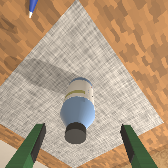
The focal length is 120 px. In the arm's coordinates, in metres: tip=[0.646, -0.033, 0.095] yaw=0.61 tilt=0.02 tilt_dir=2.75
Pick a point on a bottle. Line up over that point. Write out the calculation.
Bottle: pixel (78, 110)
Going straight down, the gripper lands at: (85, 70)
Error right in the picture: about -0.010 m
Error up in the picture: about -0.025 m
Picture right, in the arm's axes = (cos(yaw), sin(yaw)) = (cos(0.61), sin(0.61)) = (0.820, 0.573)
Picture up, in the arm's axes = (-sin(yaw), cos(yaw)) = (-0.573, 0.820)
Move = error right * picture right + error up * picture up = -0.010 * (0.820, 0.573) + (-0.025) * (-0.573, 0.820) = (0.006, -0.026) m
Target = tip + move = (0.646, -0.033) + (0.006, -0.026) = (0.652, -0.059) m
Distance to move = sqrt(0.006^2 + (-0.026)^2) = 0.027 m
Lined up before the move (within 0.02 m)? 0.027 >= 0.02, so no
